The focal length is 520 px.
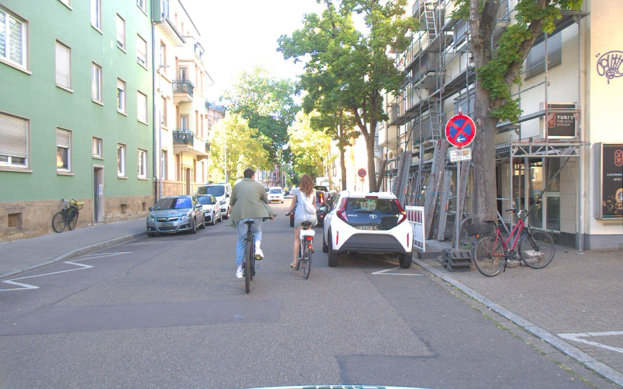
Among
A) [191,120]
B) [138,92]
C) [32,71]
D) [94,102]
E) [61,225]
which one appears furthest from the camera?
[191,120]

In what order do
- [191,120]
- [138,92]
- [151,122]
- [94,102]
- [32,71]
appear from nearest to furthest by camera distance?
1. [32,71]
2. [94,102]
3. [138,92]
4. [151,122]
5. [191,120]

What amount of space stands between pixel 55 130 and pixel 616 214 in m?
17.3

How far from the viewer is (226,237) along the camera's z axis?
59.6 ft

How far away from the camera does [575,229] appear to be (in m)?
12.4

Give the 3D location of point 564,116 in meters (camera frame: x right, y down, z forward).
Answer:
(5.68, -1.63, 12.01)

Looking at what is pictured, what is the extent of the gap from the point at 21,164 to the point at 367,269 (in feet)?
39.4

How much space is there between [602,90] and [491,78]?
10.7 ft

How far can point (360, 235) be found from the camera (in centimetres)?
1040

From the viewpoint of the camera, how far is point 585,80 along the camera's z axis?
11.9m

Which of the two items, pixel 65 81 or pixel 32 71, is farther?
pixel 65 81

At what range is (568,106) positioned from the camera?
12.0m

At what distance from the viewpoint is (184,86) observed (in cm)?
3819

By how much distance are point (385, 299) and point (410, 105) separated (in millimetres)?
21043

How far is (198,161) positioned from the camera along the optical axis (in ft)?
147

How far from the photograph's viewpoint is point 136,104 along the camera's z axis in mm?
27600

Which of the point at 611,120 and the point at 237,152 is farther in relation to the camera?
the point at 237,152

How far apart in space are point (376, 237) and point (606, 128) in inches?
223

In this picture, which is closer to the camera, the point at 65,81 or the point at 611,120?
the point at 611,120

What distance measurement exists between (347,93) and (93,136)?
1068 cm

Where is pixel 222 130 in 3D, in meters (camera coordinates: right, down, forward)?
(-12.05, -7.40, 67.04)

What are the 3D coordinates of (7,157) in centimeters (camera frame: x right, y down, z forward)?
(-913, -96, 1545)

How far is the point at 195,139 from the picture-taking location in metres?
38.8
